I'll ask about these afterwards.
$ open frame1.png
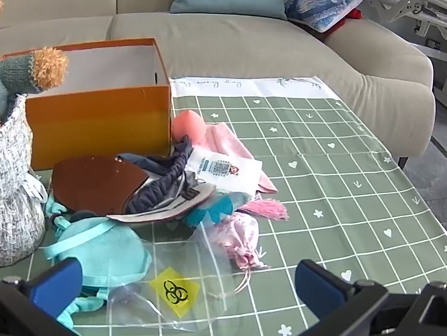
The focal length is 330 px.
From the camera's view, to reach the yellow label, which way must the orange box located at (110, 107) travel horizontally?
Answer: right
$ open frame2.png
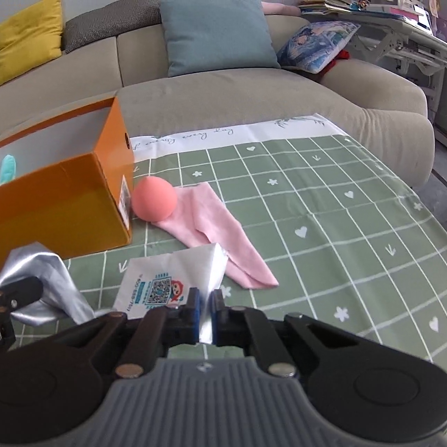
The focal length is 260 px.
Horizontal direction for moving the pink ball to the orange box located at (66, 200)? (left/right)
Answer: left
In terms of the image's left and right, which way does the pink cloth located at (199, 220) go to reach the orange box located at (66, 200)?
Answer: left
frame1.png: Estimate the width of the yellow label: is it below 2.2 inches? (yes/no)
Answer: yes
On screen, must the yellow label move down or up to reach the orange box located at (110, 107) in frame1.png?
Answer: up
